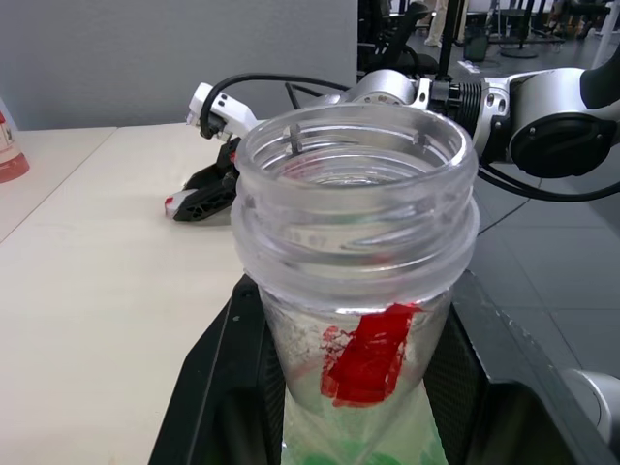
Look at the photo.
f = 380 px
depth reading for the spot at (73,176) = 468 millimeters.
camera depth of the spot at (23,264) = 332 millimeters.
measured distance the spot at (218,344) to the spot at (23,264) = 359 millimeters.
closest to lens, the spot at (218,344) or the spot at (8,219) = The spot at (218,344).
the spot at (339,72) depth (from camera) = 619 millimeters.
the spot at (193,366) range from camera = 60 millimeters.
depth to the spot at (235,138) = 329 millimeters.
